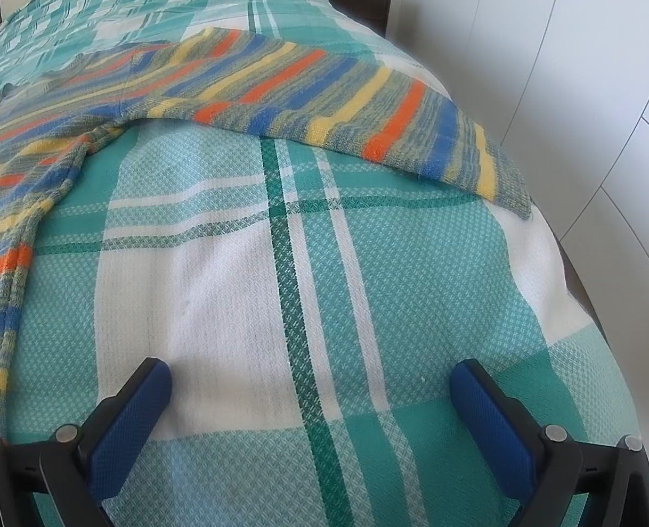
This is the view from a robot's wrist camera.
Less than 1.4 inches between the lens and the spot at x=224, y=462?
no

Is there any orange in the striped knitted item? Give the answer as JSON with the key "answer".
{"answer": "yes"}

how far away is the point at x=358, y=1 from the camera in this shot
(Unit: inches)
44.5 inches

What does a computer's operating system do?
It manages the computer's hardware and lets other programs run on it.

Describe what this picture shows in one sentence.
A gripper with two blue-padded fingers is held over a green and white plaid cloth surface, with a knitted striped garment or cloth lying across it and white panels to the right.

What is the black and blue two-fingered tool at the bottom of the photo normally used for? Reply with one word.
Gripping

